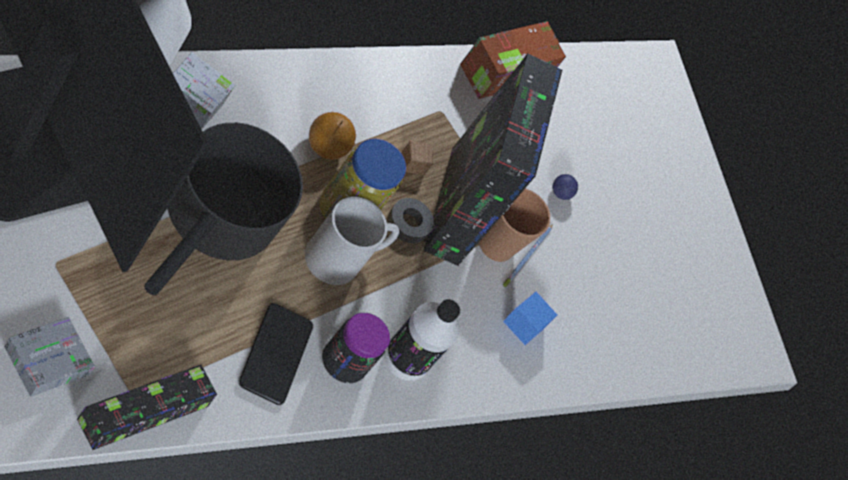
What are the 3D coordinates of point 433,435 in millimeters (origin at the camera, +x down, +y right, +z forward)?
(364, 18, 4427)

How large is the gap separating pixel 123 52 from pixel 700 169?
1138 millimetres

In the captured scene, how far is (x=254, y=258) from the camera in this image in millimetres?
3317

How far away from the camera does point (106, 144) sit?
3.029m

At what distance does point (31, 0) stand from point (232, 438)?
0.635m

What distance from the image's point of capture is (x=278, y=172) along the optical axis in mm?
3344

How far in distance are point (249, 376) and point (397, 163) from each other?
0.367 metres

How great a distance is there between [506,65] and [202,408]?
757 millimetres

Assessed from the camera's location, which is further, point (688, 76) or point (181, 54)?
point (688, 76)

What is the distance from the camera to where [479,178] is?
129.44 inches

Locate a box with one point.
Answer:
[202,87]

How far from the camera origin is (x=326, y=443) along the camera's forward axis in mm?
4328

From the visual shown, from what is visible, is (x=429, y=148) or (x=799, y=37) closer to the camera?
(x=429, y=148)

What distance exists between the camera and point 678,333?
355.0cm

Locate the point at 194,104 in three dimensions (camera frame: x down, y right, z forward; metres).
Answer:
(-0.191, -0.323, 3.345)

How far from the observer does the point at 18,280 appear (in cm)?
315.5

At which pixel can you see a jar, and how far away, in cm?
(356, 347), 320.1 cm

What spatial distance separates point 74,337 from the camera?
3.114 metres

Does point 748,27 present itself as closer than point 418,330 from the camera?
No
